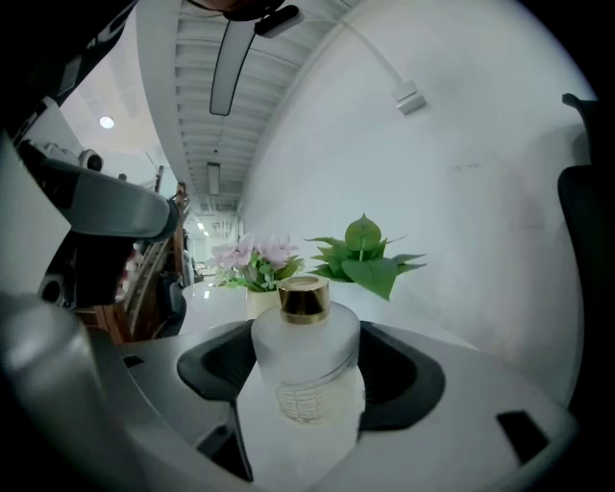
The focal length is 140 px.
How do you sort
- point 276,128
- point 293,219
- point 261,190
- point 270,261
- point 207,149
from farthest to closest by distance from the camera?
point 207,149 → point 261,190 → point 276,128 → point 293,219 → point 270,261

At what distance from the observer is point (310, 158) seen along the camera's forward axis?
73.3 centimetres

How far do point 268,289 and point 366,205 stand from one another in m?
0.41

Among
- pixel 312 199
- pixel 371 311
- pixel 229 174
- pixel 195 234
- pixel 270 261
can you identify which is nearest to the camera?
pixel 270 261

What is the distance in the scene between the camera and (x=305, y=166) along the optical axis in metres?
0.79

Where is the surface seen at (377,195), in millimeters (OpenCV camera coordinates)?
(221, -165, 426)

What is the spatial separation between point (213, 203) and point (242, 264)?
14.650 ft

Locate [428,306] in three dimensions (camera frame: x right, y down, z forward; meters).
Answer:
(0.308, 0.153, 0.295)

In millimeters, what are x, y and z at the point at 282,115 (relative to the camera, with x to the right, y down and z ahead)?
(-255, -1272, 1111)

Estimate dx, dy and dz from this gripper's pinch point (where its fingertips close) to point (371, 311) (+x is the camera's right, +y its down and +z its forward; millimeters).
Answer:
(220, 167, 337)

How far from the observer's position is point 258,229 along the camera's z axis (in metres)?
1.75

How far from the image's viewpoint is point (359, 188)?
0.48 m

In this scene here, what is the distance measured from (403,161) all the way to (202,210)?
4929 mm

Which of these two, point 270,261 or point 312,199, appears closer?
point 270,261

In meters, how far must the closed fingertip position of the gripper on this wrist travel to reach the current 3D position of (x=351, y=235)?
0.14

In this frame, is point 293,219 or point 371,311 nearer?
point 371,311

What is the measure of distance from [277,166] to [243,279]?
48.28 inches

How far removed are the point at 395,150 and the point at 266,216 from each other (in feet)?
4.18

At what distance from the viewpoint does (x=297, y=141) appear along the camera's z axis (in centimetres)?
86.2

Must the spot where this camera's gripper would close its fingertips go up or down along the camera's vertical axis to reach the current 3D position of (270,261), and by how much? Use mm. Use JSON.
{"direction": "up", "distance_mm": 27}

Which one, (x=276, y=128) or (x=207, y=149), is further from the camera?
(x=207, y=149)

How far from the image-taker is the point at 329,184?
24.37 inches

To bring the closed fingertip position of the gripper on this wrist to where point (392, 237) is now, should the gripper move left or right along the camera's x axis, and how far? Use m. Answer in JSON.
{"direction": "right", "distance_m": 0.253}

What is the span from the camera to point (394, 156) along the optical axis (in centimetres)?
35.9

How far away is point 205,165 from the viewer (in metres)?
2.21

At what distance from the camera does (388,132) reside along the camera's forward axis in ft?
1.17

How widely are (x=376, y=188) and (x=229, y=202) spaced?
172.88 inches
